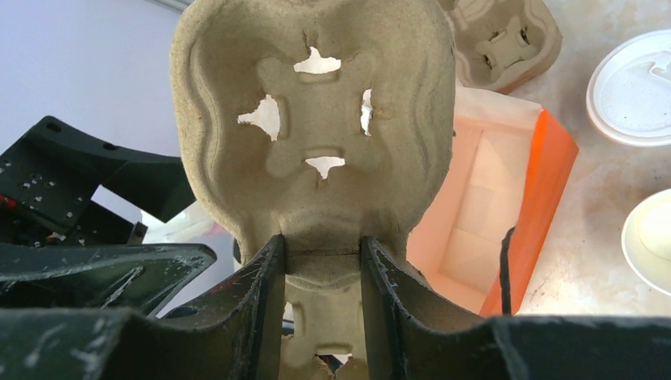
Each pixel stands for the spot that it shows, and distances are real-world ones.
point-to-point distance the point at (214, 207)–the point at (253, 20): 0.073 m.
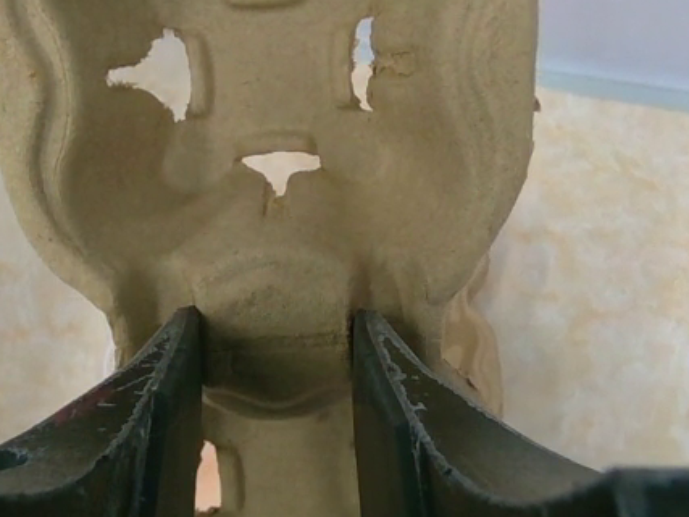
point-to-point distance the point at (391, 173)–the point at (87, 309): 0.573 m.
